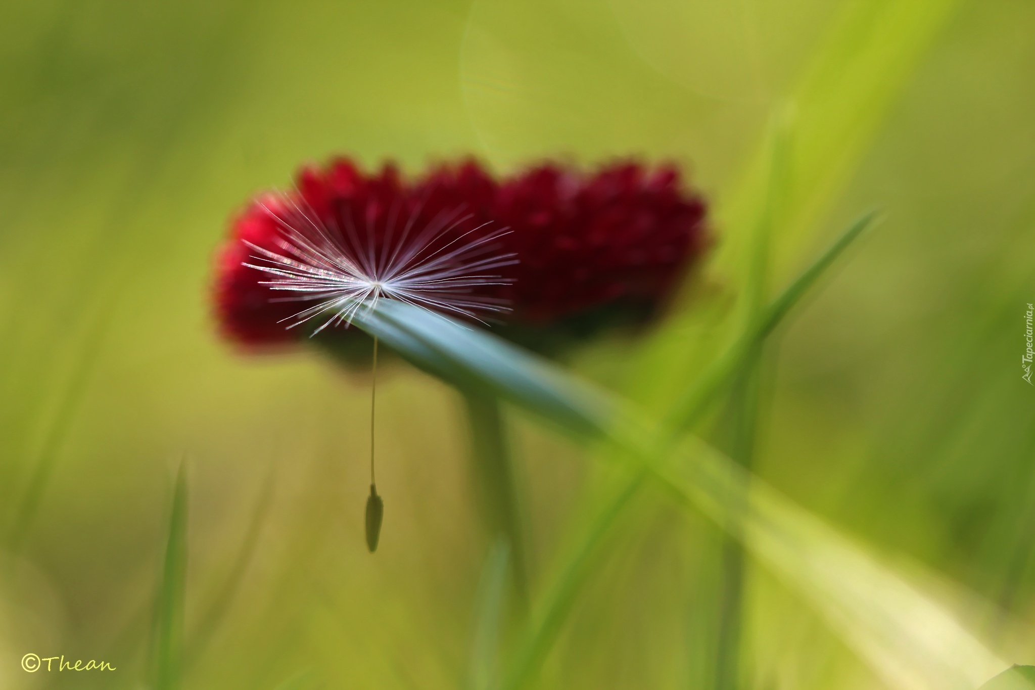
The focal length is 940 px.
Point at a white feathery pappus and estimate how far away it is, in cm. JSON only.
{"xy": [379, 275], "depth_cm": 4.5}
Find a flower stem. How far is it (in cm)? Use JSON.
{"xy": [497, 480], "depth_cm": 5.3}
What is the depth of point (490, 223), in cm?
4.5
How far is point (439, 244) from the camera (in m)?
0.045
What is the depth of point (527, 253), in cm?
4.5
